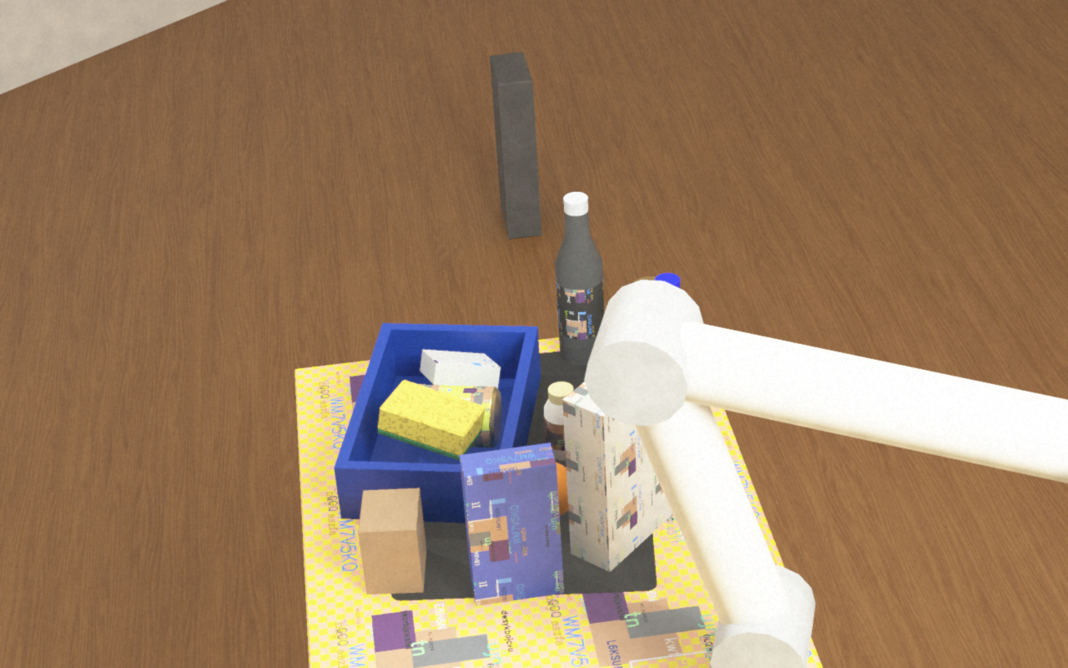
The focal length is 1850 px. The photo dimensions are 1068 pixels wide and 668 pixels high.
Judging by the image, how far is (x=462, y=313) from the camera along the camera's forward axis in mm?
4177

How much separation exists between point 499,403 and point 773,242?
2.22 m

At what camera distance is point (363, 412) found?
2199mm

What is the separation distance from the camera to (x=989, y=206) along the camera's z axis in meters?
4.45

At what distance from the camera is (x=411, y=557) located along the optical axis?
79.10 inches

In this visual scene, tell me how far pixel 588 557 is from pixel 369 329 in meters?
2.14

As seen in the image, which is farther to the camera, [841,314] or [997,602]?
[841,314]

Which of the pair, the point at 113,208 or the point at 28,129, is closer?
the point at 113,208

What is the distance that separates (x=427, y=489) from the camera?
211.3 centimetres

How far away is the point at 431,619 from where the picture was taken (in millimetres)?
2001

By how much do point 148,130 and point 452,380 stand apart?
299.2 cm

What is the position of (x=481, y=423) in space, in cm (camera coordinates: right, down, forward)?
(-6.2, 10.6, 217.4)

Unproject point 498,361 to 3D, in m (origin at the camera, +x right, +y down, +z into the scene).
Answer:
(-0.045, 0.035, 2.353)

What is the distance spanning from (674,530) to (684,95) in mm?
3059

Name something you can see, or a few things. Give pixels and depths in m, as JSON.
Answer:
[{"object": "sponge", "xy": [430, 420], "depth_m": 2.132}]

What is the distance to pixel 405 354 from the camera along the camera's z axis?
2.36 m

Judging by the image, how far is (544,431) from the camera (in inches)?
89.50

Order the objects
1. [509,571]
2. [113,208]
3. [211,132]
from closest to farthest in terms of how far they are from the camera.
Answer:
[509,571] → [113,208] → [211,132]
